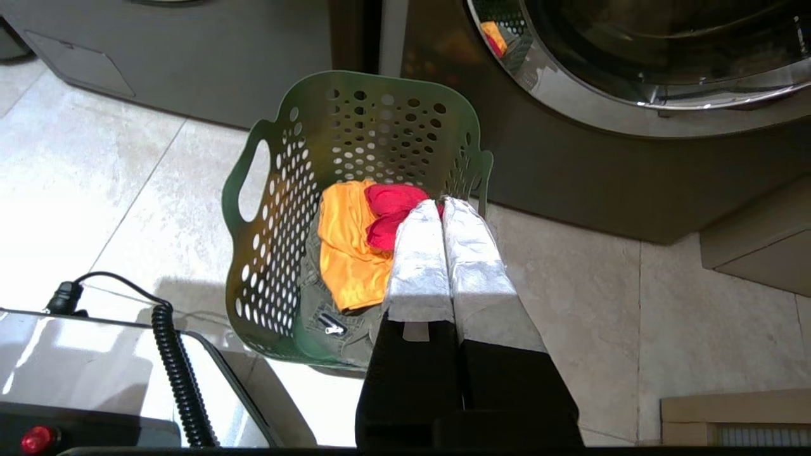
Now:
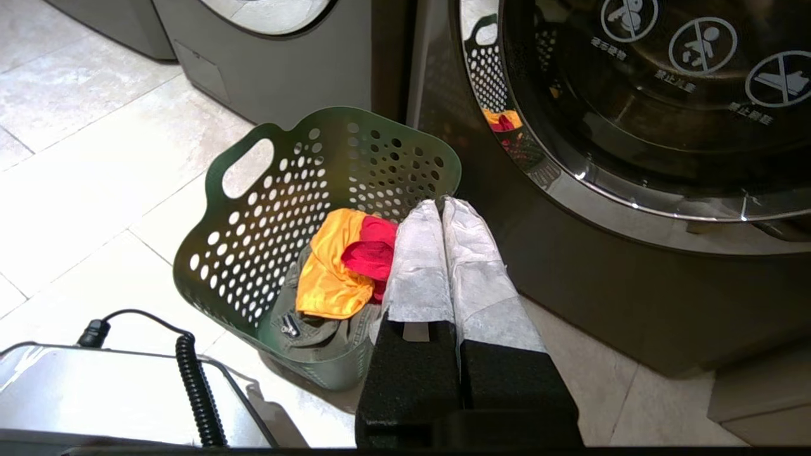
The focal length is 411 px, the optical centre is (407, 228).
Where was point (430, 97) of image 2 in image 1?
[414, 38]
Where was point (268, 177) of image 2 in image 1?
[271, 182]
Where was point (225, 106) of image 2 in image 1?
[128, 101]
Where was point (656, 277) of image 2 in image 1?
[669, 165]
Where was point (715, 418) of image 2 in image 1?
[709, 266]
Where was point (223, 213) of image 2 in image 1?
[248, 241]
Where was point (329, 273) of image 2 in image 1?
[353, 259]
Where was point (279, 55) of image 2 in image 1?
[198, 24]
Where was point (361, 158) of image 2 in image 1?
[344, 124]
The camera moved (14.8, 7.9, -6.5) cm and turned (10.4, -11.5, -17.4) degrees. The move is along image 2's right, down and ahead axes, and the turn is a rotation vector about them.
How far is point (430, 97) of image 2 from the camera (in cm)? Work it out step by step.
Match in image 1: (414, 38)
Lens distortion: small
With the camera's turn undone = (414, 38) rotated by (-10.4, 11.5, 17.4) degrees = (538, 139)
Disparity in x = 538 - 430 = 108 px
Pixels from centre = 538 - 407 = 131 px
Depth = (focal length × move right - pixels from centre × move ahead) / disparity = (411 × 14.8 - 131 × (-6.5)) / 108 = (6082.8 - (-851.5)) / 108 = 6934.3 / 108 = 64.2 cm
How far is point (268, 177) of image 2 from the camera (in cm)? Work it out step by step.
Match in image 1: (271, 182)
Lens distortion: small
With the camera's turn undone = (271, 182) rotated by (-10.4, 11.5, 17.4) degrees = (366, 232)
Disparity in x = 366 - 268 = 98 px
Pixels from centre = 366 - 407 = -41 px
Depth = (focal length × move right - pixels from centre × move ahead) / disparity = (411 × 14.8 - (-41) × (-6.5)) / 98 = (6082.8 - 266.5) / 98 = 5816.3 / 98 = 59.4 cm
